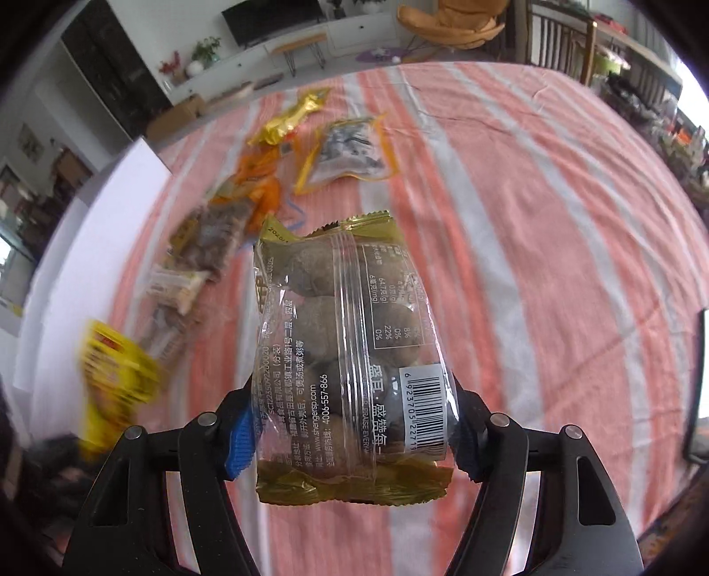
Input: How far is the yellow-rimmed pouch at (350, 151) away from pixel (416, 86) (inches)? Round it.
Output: 9 inches
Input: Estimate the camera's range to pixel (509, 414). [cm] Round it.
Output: 13 centimeters
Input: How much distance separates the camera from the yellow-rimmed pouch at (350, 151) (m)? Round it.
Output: 0.23 meters
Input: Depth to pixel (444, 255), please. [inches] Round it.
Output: 7 inches
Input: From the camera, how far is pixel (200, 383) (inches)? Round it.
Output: 7 inches
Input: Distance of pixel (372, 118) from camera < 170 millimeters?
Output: no
